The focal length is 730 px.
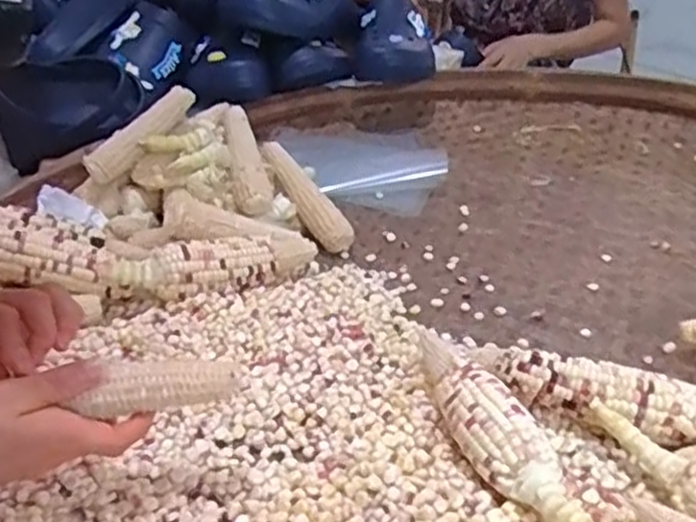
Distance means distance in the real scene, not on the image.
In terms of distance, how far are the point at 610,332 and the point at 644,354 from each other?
0.041 metres

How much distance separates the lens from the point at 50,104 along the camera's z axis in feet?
2.872

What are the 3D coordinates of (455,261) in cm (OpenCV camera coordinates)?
(11.6, 0.1, 79.6)

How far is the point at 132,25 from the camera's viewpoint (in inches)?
39.36

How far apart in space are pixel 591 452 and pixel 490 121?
66.8 cm

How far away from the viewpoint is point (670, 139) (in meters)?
1.066

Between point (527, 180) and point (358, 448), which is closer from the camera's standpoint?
point (358, 448)

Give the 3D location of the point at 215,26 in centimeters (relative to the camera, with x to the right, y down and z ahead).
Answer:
(-18.6, -33.0, 104.0)

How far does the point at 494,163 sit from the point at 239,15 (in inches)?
15.91

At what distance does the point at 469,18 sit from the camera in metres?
1.592

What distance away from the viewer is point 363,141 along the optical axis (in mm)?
1061

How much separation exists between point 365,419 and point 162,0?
73.9cm

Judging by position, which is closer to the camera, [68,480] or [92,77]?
[68,480]

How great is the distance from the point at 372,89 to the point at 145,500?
741mm

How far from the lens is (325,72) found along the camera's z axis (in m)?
1.045

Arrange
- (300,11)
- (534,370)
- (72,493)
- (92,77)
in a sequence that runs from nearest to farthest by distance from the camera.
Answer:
(72,493), (534,370), (92,77), (300,11)

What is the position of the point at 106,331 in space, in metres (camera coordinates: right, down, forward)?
(-0.213, 0.062, 0.644)

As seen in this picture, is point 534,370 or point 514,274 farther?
point 514,274

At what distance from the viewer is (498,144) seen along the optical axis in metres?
1.060

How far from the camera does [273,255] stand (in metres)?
0.720

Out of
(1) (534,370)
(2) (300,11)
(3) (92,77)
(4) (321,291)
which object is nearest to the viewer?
(1) (534,370)

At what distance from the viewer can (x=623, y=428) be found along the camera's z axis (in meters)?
0.504

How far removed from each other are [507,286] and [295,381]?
261mm
